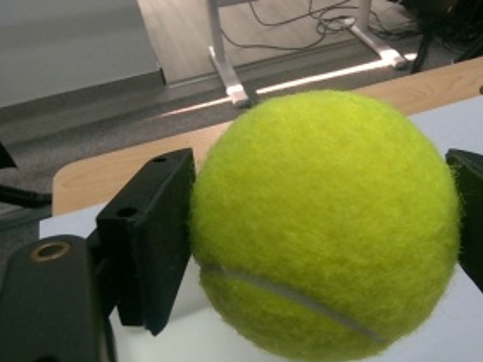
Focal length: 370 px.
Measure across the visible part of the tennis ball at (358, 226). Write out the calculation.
Physical span ≈ 6.7 cm
Opposite edges: (190, 226), (459, 226)
Span in the image = 459 - 190 = 269 px
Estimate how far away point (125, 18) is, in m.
1.46
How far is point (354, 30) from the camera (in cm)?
198.1
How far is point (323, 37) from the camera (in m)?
1.98
